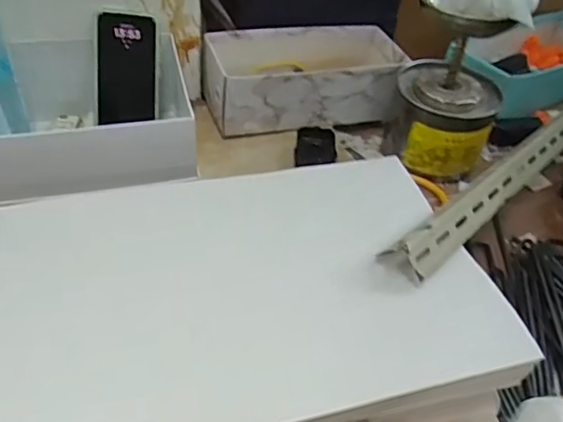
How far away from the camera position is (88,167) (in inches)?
27.34

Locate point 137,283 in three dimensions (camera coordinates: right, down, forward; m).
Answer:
(-0.136, 0.069, 0.518)

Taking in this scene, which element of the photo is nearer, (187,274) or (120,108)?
(187,274)

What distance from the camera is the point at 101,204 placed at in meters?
0.52

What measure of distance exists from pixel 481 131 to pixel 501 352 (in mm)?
364

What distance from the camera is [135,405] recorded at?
48.3 centimetres

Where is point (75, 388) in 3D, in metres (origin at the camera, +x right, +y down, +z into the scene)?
(-0.178, 0.153, 0.472)

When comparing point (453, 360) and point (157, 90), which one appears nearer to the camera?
point (453, 360)

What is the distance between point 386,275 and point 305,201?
11.7 cm

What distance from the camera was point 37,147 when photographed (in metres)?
0.66

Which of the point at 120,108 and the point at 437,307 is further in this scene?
the point at 120,108

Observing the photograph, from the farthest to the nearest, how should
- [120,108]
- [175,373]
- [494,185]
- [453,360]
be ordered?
[120,108] → [494,185] → [175,373] → [453,360]

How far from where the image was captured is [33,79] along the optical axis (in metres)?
0.69

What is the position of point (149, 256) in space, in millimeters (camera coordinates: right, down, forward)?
(-127, 44, 528)

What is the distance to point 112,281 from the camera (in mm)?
512

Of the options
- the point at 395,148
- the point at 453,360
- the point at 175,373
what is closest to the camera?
the point at 453,360

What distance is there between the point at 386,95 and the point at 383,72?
0.04 metres

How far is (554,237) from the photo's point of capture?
71.5 cm

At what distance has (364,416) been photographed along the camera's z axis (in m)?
0.46

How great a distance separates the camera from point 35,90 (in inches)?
27.47

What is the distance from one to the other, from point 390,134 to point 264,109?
0.643 feet

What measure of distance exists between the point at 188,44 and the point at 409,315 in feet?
1.54

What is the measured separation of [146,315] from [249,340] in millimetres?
99
